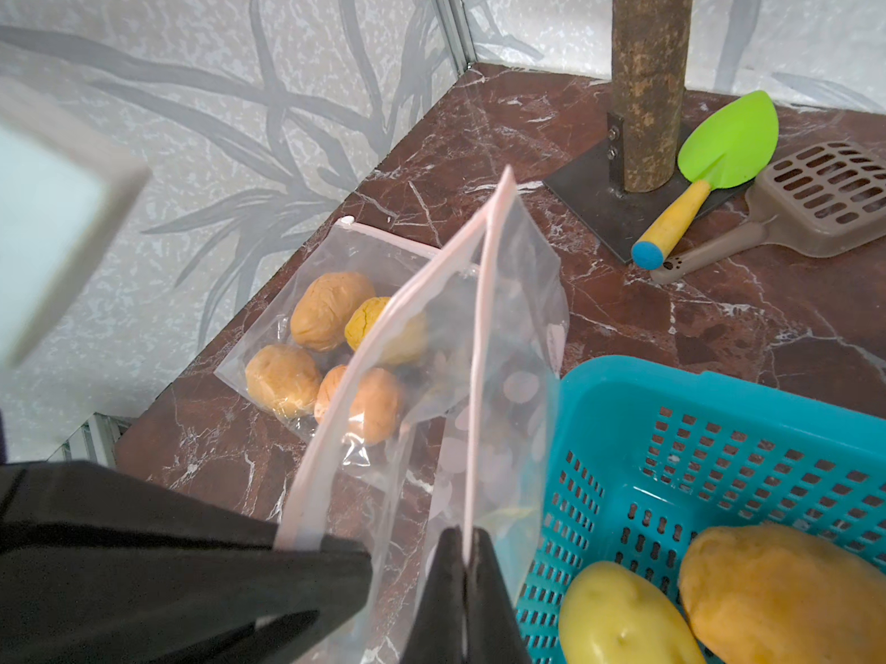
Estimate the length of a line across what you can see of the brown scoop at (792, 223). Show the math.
Physical span ~ 7.8 cm
Edges: (769, 165), (806, 255)
Span in the image = sqrt((806 - 769)**2 + (255 - 165)**2) = 97 px
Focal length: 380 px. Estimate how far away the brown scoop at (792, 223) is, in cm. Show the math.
Distance = focal length * physical span / span in the image = 380 * 7.8 / 97 = 30.6 cm
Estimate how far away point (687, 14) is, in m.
0.26
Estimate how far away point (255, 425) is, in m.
0.40
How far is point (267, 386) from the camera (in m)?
0.34
